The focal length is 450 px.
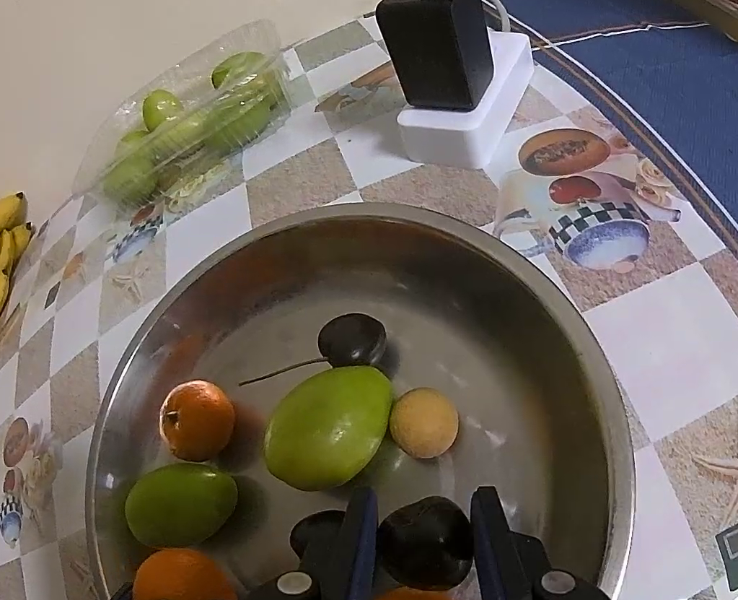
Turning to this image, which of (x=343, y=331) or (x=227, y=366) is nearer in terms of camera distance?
(x=343, y=331)

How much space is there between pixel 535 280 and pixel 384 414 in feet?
0.236

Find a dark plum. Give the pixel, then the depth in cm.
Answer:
(425, 544), 9.9 cm

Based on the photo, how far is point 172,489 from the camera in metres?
0.159

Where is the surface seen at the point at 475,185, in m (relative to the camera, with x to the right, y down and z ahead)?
(0.054, -0.062, 0.225)

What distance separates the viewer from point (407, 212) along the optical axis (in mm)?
183

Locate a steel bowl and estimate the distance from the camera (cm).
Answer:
(594,396), 12.3 cm

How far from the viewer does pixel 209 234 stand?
27.5 centimetres

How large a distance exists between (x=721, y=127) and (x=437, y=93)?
18.1 cm

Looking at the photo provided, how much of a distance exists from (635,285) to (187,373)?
0.723 ft

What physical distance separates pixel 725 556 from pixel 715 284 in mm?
118

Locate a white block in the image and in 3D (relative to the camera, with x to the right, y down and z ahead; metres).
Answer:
(452, 135), at (0.041, -0.087, 0.217)

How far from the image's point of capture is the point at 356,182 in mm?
254

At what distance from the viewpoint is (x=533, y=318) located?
149 mm

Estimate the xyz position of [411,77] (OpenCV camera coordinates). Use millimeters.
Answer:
(18, -114, 205)

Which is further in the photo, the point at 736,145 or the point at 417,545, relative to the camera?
the point at 736,145

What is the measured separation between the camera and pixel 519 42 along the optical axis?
0.787ft

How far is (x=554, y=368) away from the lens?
0.142 metres

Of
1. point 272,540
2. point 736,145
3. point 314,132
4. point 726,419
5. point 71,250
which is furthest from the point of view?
point 71,250

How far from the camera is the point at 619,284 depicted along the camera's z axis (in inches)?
6.72
